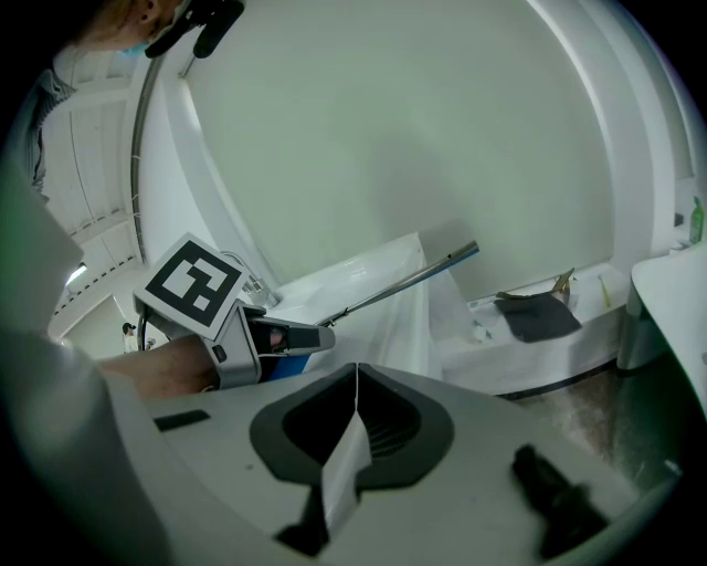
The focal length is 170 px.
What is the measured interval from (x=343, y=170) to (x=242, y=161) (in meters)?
0.530

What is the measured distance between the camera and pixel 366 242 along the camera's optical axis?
59.9 centimetres

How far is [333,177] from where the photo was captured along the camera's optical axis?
51.8cm

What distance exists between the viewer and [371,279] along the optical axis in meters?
0.397

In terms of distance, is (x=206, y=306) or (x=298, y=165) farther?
(x=298, y=165)

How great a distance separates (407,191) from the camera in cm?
46.8

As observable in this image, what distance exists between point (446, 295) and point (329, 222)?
47.2cm

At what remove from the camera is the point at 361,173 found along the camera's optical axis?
0.483 meters

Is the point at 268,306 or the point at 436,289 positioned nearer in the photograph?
the point at 436,289

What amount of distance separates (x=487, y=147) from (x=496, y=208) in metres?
0.181

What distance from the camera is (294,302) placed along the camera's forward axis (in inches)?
19.32

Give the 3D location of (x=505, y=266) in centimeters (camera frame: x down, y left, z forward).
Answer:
(-4.9, -51.3, 46.0)

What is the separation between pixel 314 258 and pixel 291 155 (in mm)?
428

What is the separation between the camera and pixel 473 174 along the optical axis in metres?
0.374

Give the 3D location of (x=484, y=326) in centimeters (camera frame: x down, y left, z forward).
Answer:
(15.7, -44.1, 48.2)

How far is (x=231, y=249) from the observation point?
71.2 cm

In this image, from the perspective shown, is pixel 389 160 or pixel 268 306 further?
pixel 268 306
